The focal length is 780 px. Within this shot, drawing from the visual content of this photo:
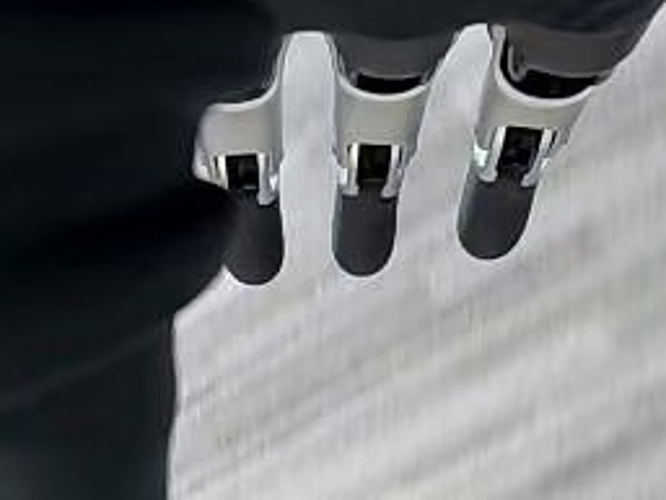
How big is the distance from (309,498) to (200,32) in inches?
24.00

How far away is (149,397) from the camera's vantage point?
0.064 metres

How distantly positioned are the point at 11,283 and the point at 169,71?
0.060 ft

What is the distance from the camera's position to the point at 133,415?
2.44 inches

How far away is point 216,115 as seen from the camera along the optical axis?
142 millimetres

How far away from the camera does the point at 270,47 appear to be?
0.072 meters

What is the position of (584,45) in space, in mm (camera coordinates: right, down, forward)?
(39, -31, 127)

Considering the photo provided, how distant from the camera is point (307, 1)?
0.081 metres

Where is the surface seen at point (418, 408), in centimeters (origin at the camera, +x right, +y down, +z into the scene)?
(6.7, 12.5, 61.1)

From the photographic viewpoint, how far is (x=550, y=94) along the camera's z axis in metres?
0.145

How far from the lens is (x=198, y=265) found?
6.6 centimetres

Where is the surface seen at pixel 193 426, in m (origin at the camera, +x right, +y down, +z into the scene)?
(-0.124, 0.157, 0.679)

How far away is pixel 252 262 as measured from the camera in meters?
0.185

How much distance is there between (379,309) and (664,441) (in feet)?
0.754

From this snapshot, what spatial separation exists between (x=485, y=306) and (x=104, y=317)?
22.41 inches

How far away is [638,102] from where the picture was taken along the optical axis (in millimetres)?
599
